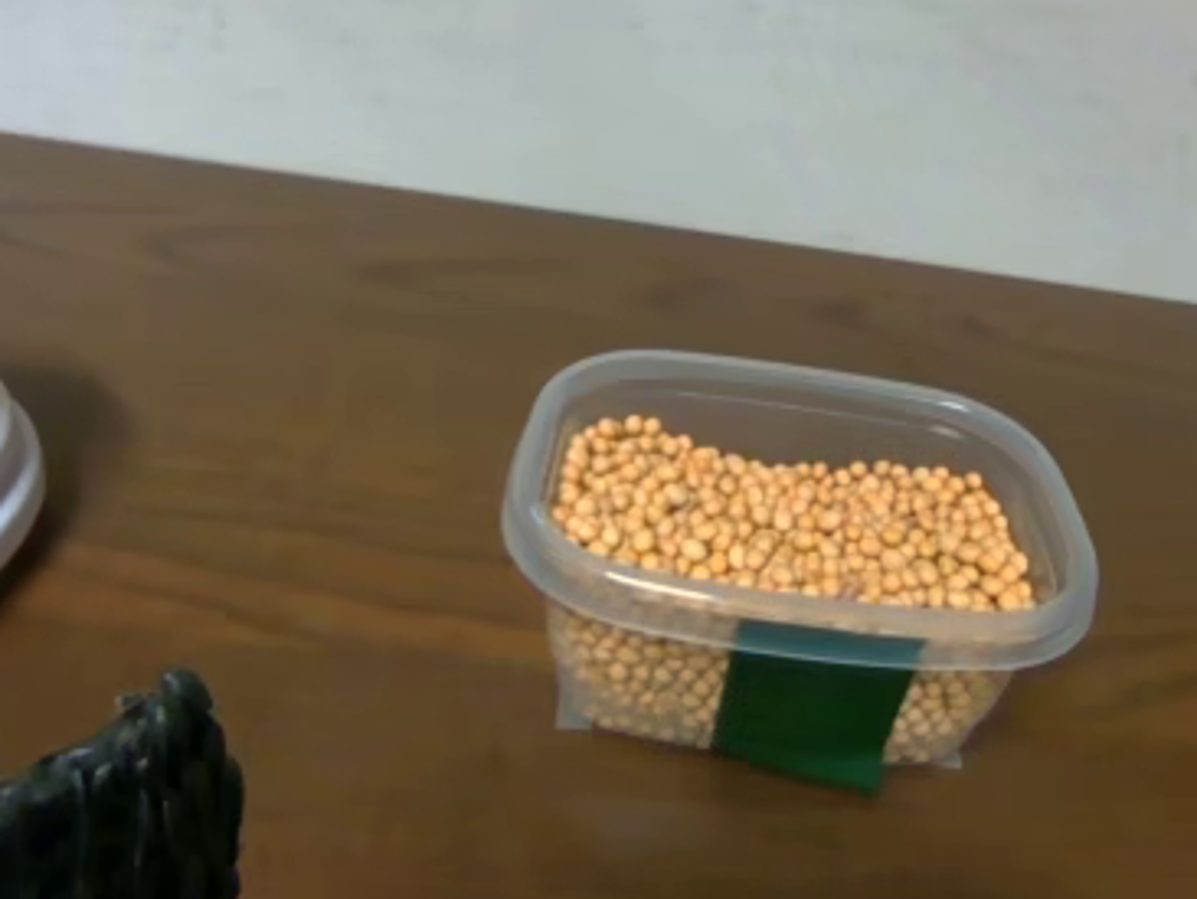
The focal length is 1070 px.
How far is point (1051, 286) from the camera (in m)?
0.641
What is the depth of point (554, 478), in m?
0.291
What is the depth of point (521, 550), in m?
0.262
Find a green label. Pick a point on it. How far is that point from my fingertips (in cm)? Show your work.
Where the fingertips would meet: at (736, 792), depth: about 9.5 cm
Green label: at (802, 724), depth: about 28.4 cm
Ahead = object depth - fingertip depth = 28.4 - 9.5 = 18.9 cm
Right of the fingertips: about 1.7 cm
Down from the fingertips: about 5.1 cm
Straight-line distance = sqrt(ahead^2 + right^2 + down^2) = sqrt(18.9^2 + 1.7^2 + 5.1^2) = 19.6 cm
